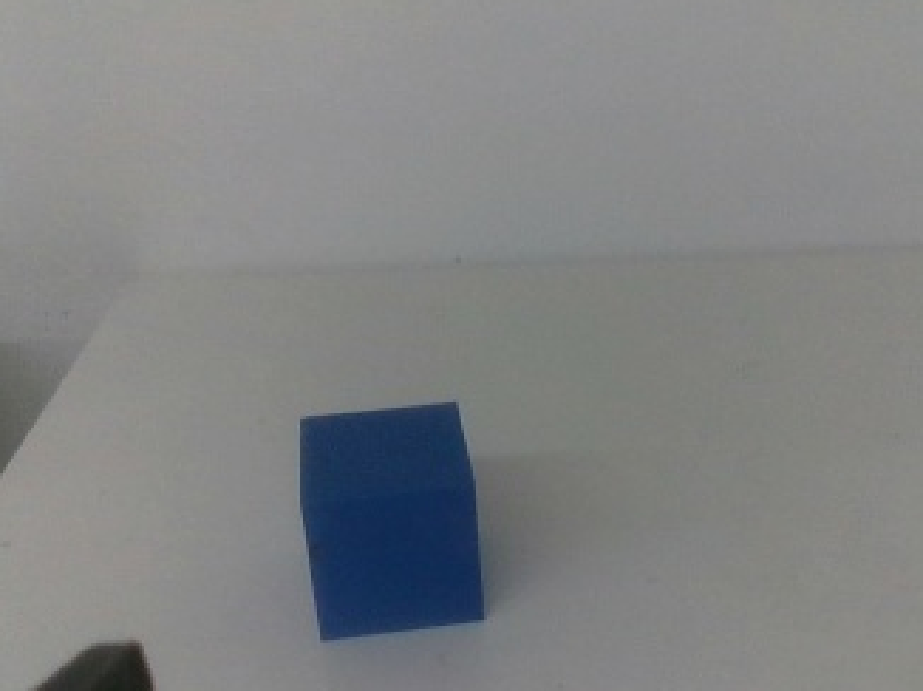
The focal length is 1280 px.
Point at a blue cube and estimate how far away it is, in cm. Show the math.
Location: (386, 460)
Edges: (377, 411), (404, 628)
Span in the image = √((404 − 377)² + (628 − 411)²) = 219 px
Actual span ≈ 6.7 cm
Depth = focal length × actual span ÷ span in the image = 1280 × 6.7 ÷ 219 = 39.2 cm
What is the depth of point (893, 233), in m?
0.625
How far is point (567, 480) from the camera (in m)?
0.460
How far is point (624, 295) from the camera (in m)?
0.606
